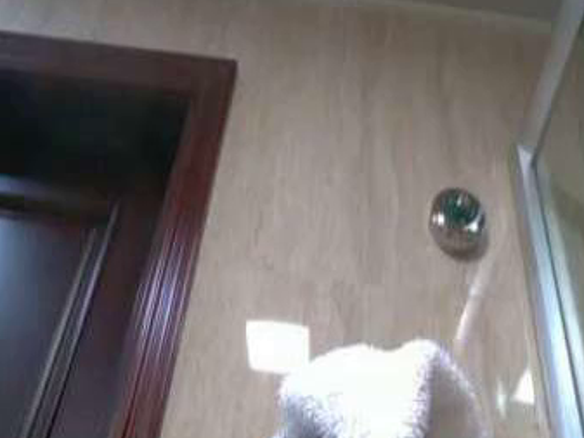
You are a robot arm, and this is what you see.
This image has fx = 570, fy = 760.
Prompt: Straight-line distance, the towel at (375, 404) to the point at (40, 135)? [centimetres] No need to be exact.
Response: 108

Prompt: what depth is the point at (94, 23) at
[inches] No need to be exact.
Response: 47

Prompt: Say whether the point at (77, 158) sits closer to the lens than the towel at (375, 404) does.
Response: no

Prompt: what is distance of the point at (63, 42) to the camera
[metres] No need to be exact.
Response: 1.13

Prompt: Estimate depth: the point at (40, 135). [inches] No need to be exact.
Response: 45

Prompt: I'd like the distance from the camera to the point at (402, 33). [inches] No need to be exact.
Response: 48

